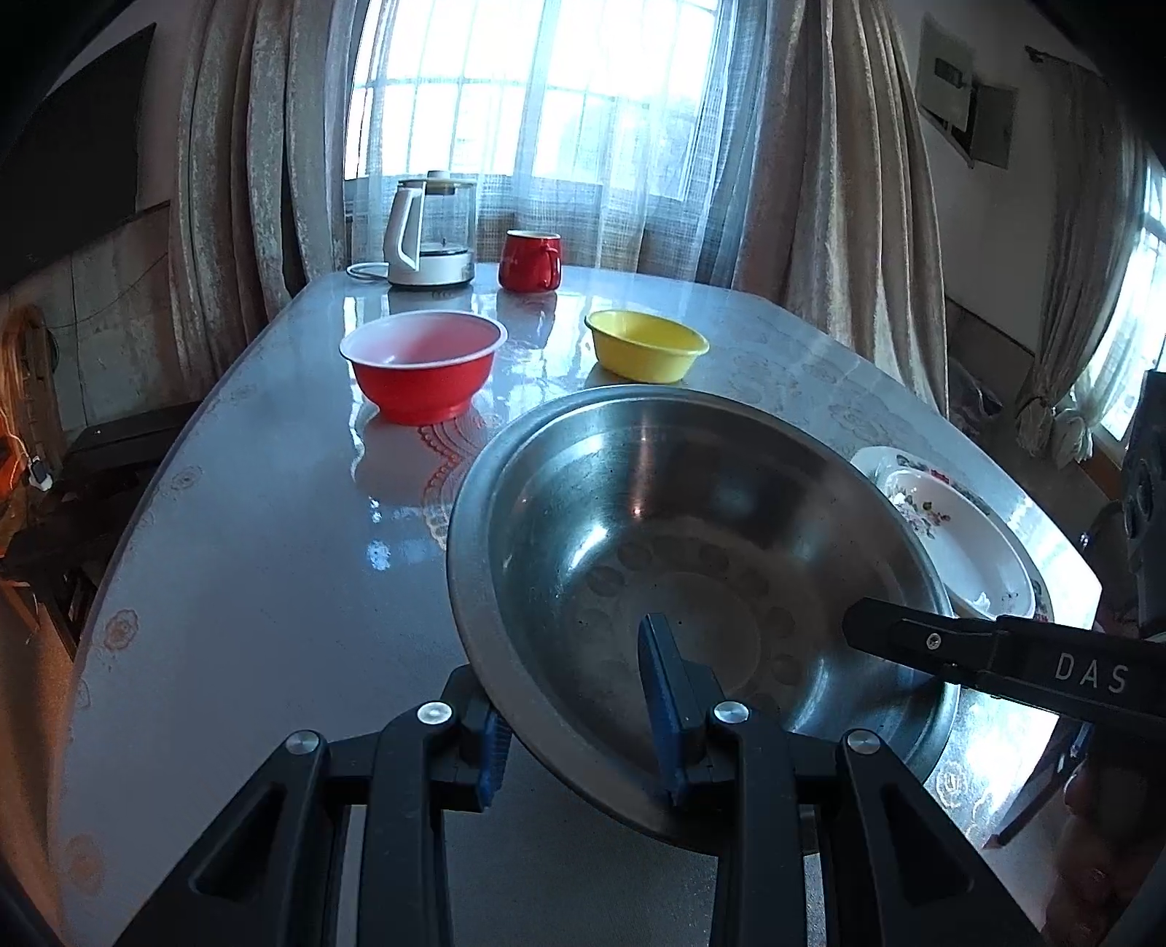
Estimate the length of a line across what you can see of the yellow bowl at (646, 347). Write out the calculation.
True size ≈ 9.3 cm
Edges: (591, 334), (695, 361)
Size in the image = √((695 - 591)² + (361 - 334)²) = 107 px
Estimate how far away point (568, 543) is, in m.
0.17
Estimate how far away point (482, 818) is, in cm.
11.8
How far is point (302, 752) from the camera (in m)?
0.06
